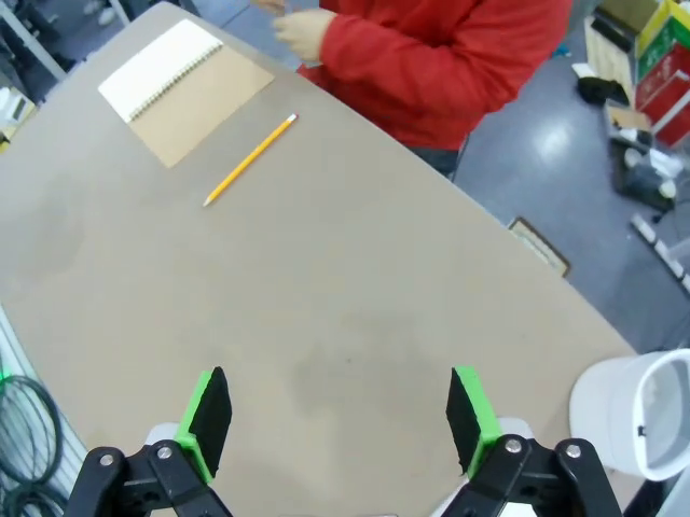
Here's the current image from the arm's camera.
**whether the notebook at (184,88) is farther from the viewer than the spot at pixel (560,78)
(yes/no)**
No.

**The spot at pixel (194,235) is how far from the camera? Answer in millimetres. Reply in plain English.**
It's 479 mm away.

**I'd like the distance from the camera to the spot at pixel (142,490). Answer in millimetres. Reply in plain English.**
80 mm, roughly.

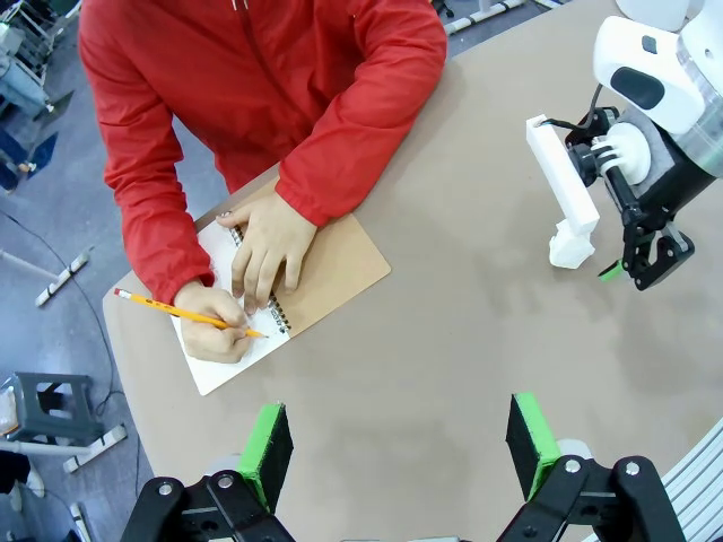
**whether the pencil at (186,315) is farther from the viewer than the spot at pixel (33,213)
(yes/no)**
No.

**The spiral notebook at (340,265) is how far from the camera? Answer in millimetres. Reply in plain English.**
It's 477 mm away.

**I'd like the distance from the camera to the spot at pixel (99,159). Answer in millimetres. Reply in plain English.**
2045 mm, roughly.

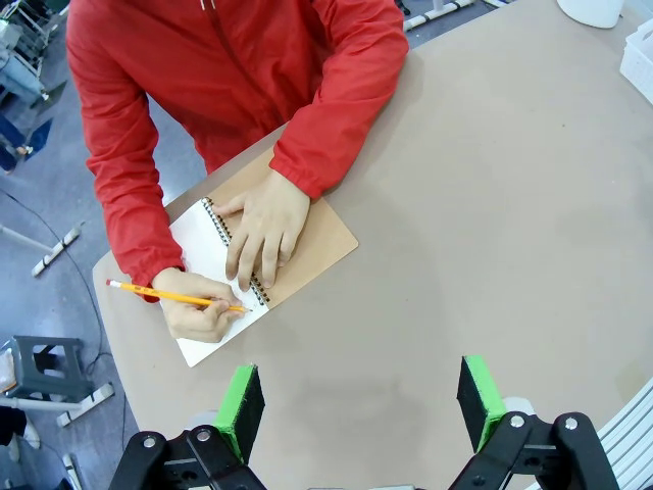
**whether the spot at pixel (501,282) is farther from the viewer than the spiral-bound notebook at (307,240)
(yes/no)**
No.

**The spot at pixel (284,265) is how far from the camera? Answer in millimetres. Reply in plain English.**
It's 473 mm away.

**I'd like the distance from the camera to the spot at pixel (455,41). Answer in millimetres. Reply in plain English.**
522 mm, roughly.

